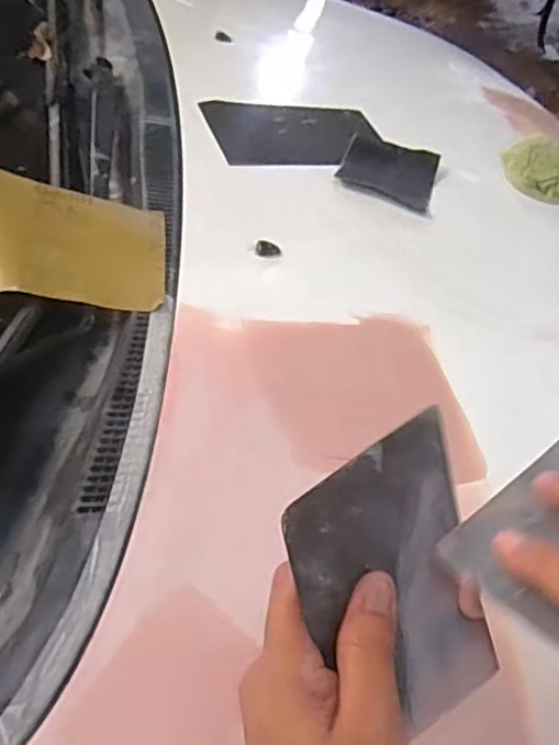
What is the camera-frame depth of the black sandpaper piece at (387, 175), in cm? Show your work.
Edges: (343, 155), (433, 186)
Actual size parallel to the image plane: about 12.0 cm
Size in the image = sqrt((433 - 343)^2 + (186 - 155)^2) = 95 px
Focal length: about 650 px
Depth = focal length * actual size / size in the image = 650 * 12.0 / 95 = 82.1 cm
